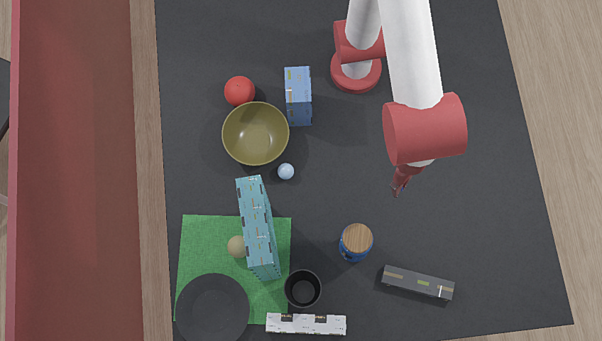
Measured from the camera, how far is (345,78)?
5.271 feet

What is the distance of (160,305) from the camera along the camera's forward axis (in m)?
2.173

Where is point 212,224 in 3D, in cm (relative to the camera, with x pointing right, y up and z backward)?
(-22.9, -13.9, -153.7)

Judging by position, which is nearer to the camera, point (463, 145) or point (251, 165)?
point (463, 145)

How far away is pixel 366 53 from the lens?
144.6 centimetres

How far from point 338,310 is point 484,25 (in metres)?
0.894

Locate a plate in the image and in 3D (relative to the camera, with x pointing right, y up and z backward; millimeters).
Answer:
(212, 309), at (-220, -345, -1474)

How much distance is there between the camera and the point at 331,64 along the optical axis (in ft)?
5.315

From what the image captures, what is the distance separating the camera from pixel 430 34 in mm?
955

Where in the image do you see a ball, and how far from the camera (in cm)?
[236, 246], 146.3 cm

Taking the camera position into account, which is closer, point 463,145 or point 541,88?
point 463,145

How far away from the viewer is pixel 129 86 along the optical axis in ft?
7.748

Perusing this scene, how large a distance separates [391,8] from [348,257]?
0.687 m

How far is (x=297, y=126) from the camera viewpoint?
1608 millimetres

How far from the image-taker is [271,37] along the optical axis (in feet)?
5.529

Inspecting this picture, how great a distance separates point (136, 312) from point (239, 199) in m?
1.051

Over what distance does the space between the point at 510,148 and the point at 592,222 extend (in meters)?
0.872

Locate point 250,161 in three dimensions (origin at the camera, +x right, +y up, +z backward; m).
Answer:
(-0.133, 0.023, -1.560)

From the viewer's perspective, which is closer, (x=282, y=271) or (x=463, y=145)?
(x=463, y=145)
